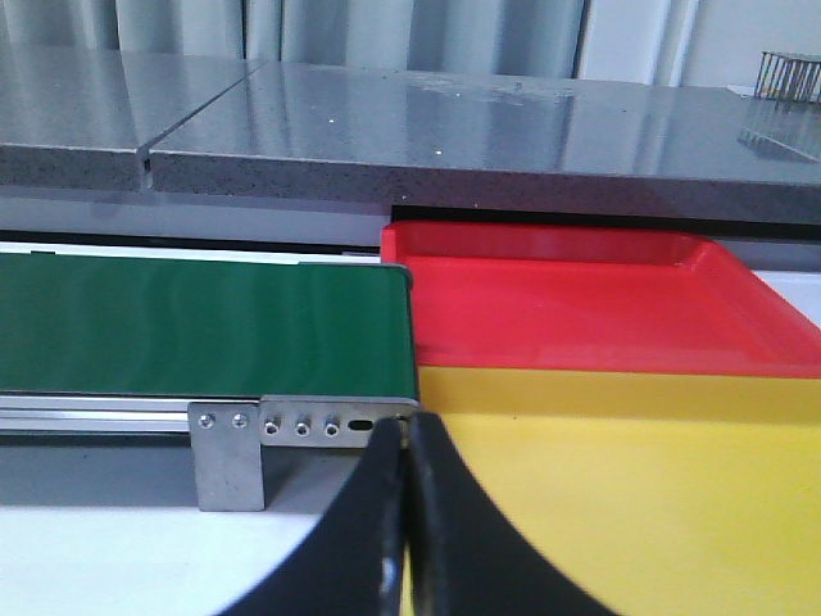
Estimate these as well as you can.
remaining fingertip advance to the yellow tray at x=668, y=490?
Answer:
199 mm
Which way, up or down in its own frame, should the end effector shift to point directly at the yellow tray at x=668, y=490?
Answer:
down
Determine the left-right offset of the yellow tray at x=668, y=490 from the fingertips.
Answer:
143 mm to the right
